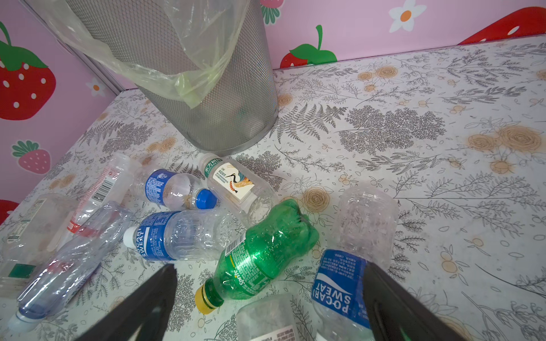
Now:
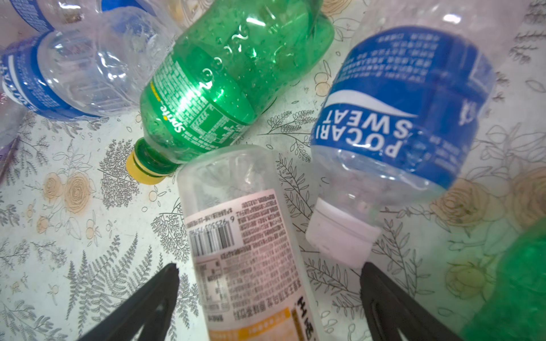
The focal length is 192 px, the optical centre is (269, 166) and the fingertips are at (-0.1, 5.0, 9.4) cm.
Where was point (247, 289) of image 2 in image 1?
out of view
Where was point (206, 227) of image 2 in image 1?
out of view
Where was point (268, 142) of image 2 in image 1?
[285, 286]
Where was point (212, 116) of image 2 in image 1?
[260, 277]
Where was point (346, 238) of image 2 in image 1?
out of view
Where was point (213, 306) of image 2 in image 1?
out of view
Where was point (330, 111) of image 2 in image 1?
[318, 283]
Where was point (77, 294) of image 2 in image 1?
out of view
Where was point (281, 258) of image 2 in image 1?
out of view
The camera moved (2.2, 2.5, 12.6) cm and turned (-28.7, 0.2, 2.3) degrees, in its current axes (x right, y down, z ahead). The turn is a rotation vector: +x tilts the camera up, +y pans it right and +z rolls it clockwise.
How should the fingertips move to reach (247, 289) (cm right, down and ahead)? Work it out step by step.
Match in image 1: out of view, so can't triangulate
Depth ≈ 8.2 cm
Right of the camera ≈ -0.9 cm
Down from the camera ≈ 4.9 cm
Offset = (right, down, depth) - fingertips = (-0.9, 4.9, 8.2) - (-0.1, 5.0, 9.4) = (-0.8, -0.1, -1.2) cm
Between the fingers? yes
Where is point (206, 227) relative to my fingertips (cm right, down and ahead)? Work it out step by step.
Match in image 1: out of view, so can't triangulate
Depth ≈ 8.8 cm
Right of the camera ≈ -2.9 cm
Down from the camera ≈ 2.6 cm
Offset = (right, down, depth) - fingertips = (-2.9, 2.6, 8.8) - (-0.1, 5.0, 9.4) = (-2.8, -2.4, -0.6) cm
Between the fingers? no
